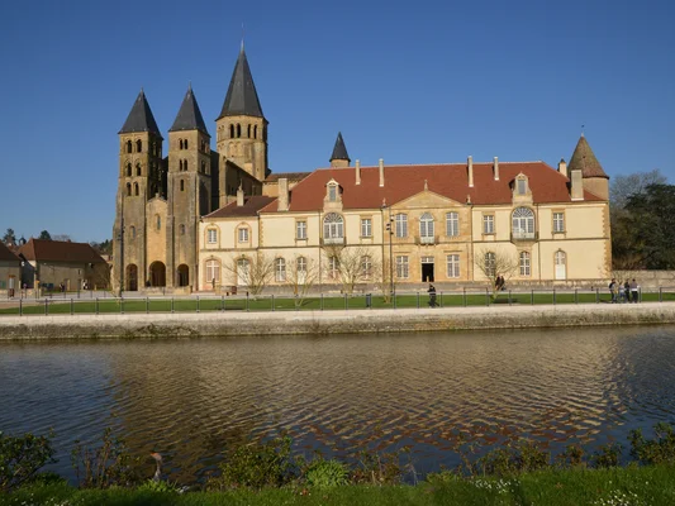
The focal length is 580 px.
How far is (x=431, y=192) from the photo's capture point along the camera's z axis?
1994 inches

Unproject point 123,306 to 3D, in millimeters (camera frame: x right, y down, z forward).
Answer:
(-12854, 3232, 35075)

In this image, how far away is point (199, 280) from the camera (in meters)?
55.4

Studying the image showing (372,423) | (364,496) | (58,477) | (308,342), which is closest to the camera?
(364,496)

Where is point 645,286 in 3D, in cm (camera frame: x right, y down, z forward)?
(2571, 280, 4876)

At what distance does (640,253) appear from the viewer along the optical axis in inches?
2432

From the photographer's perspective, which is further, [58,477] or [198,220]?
[198,220]

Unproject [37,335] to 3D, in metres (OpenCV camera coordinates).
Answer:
(-15.50, 4.28, 30.16)

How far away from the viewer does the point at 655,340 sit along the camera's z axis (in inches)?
961

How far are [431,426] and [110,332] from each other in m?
22.3

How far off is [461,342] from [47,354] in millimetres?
18012

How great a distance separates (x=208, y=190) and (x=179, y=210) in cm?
413

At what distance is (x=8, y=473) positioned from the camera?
794cm

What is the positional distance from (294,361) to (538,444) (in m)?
11.9

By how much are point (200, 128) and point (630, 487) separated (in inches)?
2486

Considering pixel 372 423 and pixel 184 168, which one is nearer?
pixel 372 423

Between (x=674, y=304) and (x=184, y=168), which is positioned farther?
(x=184, y=168)

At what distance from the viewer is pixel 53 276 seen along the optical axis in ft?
241

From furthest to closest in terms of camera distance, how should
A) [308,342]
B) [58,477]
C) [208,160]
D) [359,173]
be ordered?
[208,160] → [359,173] → [308,342] → [58,477]

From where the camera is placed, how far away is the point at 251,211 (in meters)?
55.8

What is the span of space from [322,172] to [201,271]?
1501 centimetres

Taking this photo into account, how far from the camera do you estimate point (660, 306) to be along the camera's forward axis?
101ft

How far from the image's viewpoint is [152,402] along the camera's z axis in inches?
615
